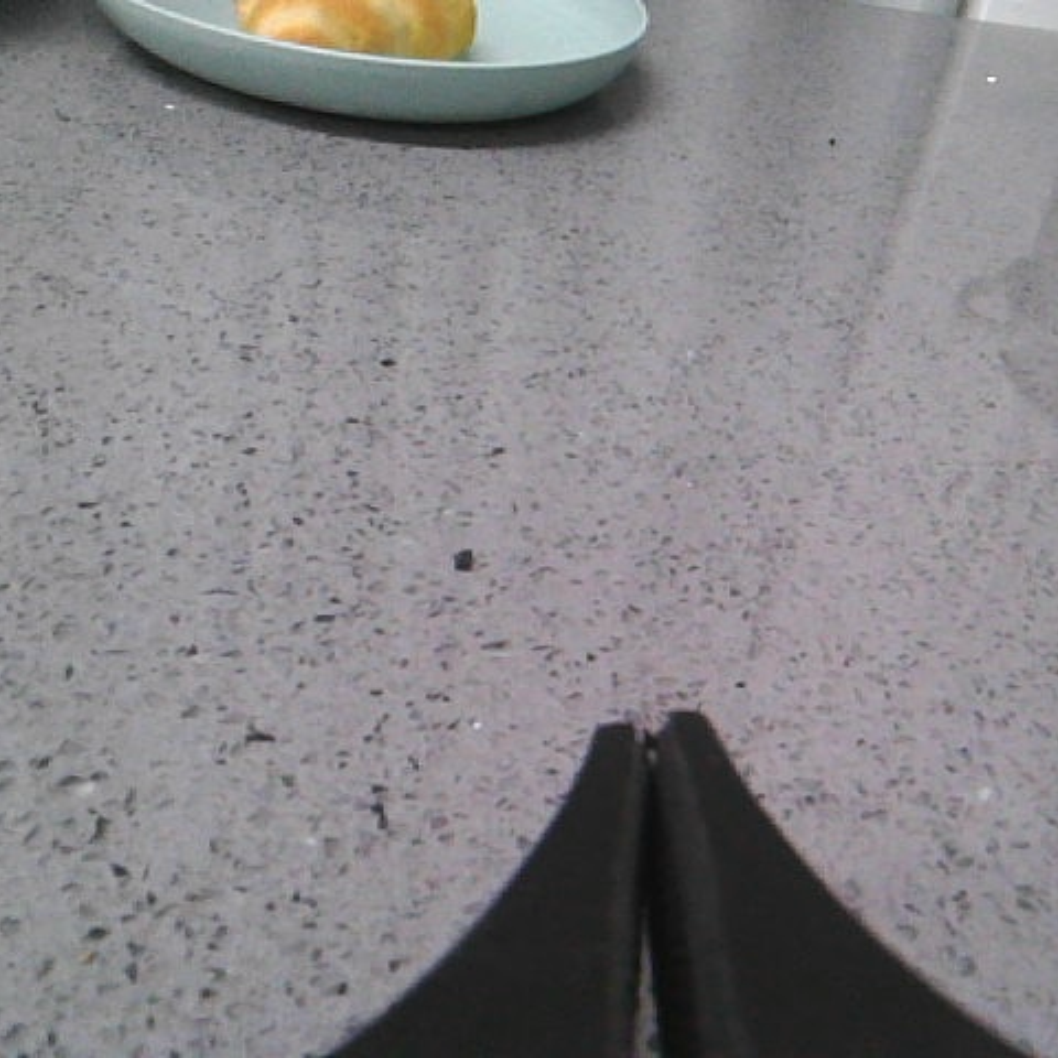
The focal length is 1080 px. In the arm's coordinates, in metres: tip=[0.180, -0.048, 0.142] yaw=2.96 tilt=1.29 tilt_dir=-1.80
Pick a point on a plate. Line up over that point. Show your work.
Plate: pixel (512, 65)
Going straight down, the gripper lands at: (632, 986)
Error right in the picture ≈ -0.040 m
Error up in the picture ≈ 0.292 m
Picture right, in the arm's axes = (cos(yaw), sin(yaw)) = (cos(2.96), sin(2.96)) = (-0.984, 0.181)
Picture up, in the arm's axes = (-sin(yaw), cos(yaw)) = (-0.181, -0.984)
Move = error right × picture right + error up × picture up = -0.040 × (-0.984, 0.181) + 0.292 × (-0.181, -0.984) = (-0.013, -0.295) m
New position = tip + move = (0.180, -0.048) + (-0.013, -0.295) = (0.167, -0.343) m
Length of the move = √((-0.013)² + (-0.295)²) = 0.295 m
Lined up before moving (within 0.02 m)? 0.295 ≥ 0.02, so no
